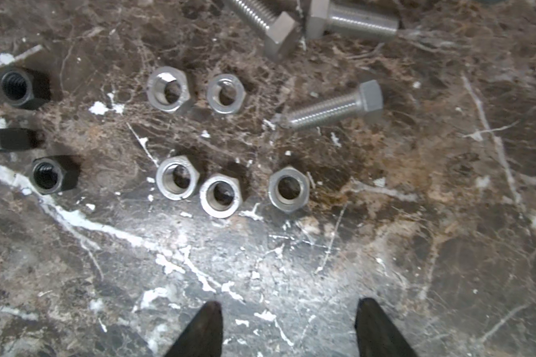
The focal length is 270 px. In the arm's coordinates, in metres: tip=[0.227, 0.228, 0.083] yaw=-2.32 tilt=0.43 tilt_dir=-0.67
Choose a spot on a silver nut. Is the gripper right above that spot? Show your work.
Silver nut: pixel (289, 197)
Going straight down, the gripper lands at: (294, 243)
Gap right in the picture ≈ -0.004 m
Gap up in the picture ≈ 0.026 m
Picture right, in the arm's axes = (cos(yaw), sin(yaw)) = (cos(-2.32), sin(-2.32)) = (-0.681, -0.732)
Picture up, in the arm's axes = (-sin(yaw), cos(yaw)) = (0.732, -0.681)
Move = gap right × picture right + gap up × picture up = -0.004 × (-0.681, -0.732) + 0.026 × (0.732, -0.681) = (0.022, -0.015) m
Goal = tip + move = (0.227, 0.228) + (0.022, -0.015) = (0.249, 0.213) m
Distance to move = √(0.022² + (-0.015)²) = 0.027 m
Lined up (within 0.02 m)? 0.027 ≥ 0.02, so no
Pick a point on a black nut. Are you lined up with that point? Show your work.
Black nut: pixel (55, 170)
Going straight down, the gripper lands at: (294, 243)
Gap right in the picture ≈ -0.151 m
Gap up in the picture ≈ 0.042 m
Picture right, in the arm's axes = (cos(yaw), sin(yaw)) = (cos(-2.32), sin(-2.32)) = (-0.681, -0.732)
Picture up, in the arm's axes = (-sin(yaw), cos(yaw)) = (0.732, -0.681)
Move = gap right × picture right + gap up × picture up = -0.151 × (-0.681, -0.732) + 0.042 × (0.732, -0.681) = (0.134, 0.082) m
Goal = tip + move = (0.227, 0.228) + (0.134, 0.082) = (0.361, 0.310) m
Distance to move = √(0.134² + 0.082²) = 0.157 m
Lined up (within 0.02 m)? 0.157 ≥ 0.02, so no
